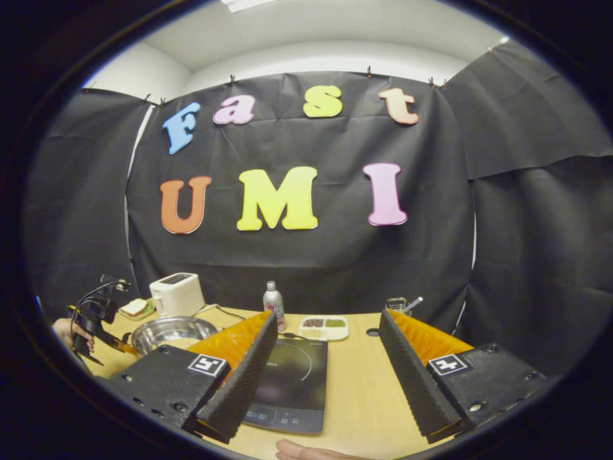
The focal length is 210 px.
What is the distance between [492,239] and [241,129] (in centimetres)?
132.4

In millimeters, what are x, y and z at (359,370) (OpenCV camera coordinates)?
(114, 374, 364)

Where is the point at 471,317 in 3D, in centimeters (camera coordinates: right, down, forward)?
(74.7, 46.0, 62.7)

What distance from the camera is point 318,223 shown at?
2.868ft

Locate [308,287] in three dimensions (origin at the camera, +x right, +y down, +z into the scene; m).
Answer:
(0.007, 0.283, 0.856)

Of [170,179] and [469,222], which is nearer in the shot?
[469,222]

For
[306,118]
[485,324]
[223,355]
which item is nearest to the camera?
[223,355]

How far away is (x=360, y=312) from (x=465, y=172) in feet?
2.97

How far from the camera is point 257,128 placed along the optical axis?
0.92 m

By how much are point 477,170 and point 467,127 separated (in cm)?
27.8

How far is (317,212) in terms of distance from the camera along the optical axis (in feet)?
2.88

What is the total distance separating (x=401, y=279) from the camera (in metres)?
0.79

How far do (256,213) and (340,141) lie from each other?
0.55 meters

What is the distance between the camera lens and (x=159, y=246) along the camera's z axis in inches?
36.13

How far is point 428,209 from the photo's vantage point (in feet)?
2.55

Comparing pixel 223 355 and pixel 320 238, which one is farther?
pixel 320 238

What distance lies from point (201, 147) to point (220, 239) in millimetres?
591

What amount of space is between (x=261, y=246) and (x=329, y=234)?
0.30m

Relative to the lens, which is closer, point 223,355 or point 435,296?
point 223,355

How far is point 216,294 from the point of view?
0.89 metres

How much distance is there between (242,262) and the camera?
0.89 metres

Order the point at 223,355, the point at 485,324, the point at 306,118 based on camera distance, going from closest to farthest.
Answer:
the point at 223,355
the point at 485,324
the point at 306,118

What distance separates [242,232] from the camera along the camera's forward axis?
35.32 inches
